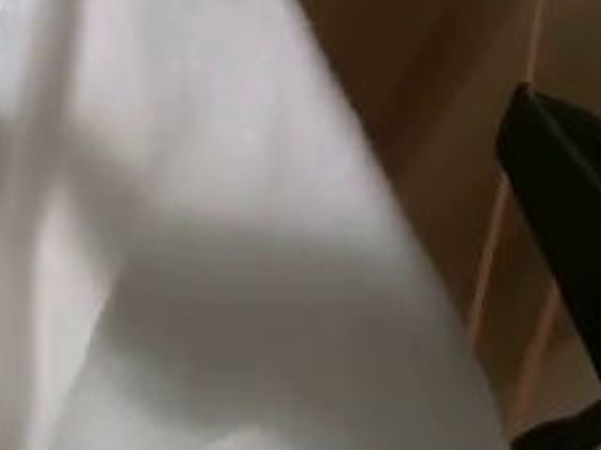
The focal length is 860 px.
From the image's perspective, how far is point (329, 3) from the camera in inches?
32.38

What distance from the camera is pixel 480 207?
0.87 meters

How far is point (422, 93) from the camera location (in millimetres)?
841

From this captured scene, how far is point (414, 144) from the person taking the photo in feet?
2.77

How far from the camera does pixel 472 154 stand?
81.3cm

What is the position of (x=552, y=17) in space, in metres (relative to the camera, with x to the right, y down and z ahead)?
(0.189, -0.160, 0.693)

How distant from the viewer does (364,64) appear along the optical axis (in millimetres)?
877

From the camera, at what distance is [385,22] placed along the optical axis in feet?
2.73

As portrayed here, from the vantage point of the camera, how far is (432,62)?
0.83 meters

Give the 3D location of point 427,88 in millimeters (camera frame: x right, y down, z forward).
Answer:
(116, -129, 837)

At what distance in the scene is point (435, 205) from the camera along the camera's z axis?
878 mm
